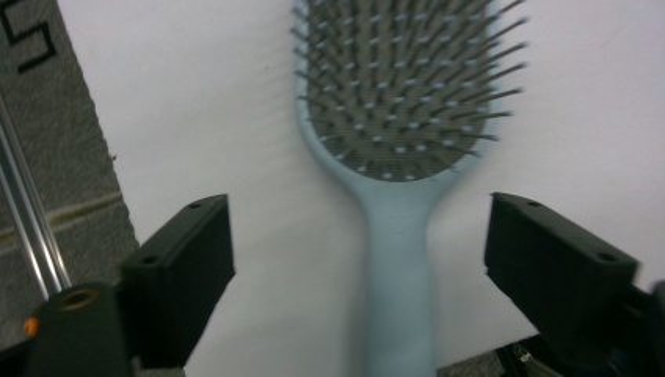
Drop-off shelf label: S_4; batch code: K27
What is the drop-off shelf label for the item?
S_4
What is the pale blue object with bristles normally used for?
Brushing hair
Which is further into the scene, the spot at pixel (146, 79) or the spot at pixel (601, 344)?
The spot at pixel (146, 79)
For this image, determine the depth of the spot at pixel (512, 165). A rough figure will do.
Approx. 130 millimetres
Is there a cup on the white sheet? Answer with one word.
No
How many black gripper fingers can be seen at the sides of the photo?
Two
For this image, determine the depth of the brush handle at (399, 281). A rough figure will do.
Approx. 124 millimetres
